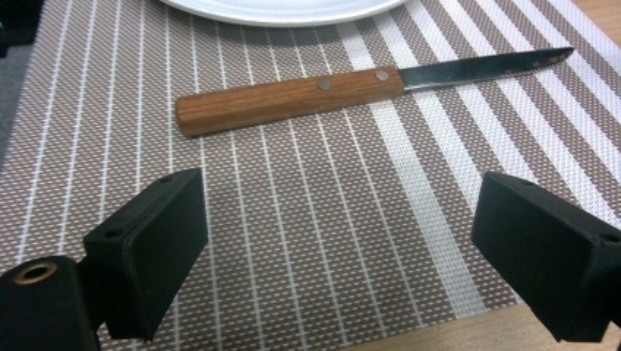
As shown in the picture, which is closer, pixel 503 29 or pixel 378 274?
pixel 378 274

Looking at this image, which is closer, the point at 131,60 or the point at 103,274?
the point at 103,274

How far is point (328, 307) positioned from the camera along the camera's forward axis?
0.340 ft

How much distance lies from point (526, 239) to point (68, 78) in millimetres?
190

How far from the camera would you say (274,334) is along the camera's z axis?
0.326 feet

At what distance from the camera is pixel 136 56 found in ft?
0.512

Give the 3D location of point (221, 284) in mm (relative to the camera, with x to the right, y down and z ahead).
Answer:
(-30, 36, 106)

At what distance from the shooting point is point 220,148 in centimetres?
13.2

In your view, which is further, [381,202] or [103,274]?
[381,202]

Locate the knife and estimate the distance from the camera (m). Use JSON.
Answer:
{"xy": [293, 100], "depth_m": 0.131}

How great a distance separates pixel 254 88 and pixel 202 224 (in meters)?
0.064

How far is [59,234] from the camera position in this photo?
11.1cm

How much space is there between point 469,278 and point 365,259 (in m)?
0.037

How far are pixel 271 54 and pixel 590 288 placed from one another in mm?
149

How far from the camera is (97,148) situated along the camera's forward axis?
0.129m

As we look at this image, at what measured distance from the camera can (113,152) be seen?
12.9 centimetres

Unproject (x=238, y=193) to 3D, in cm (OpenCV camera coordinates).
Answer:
(-2.8, 0.7, 12.2)

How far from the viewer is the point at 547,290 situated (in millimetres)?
70
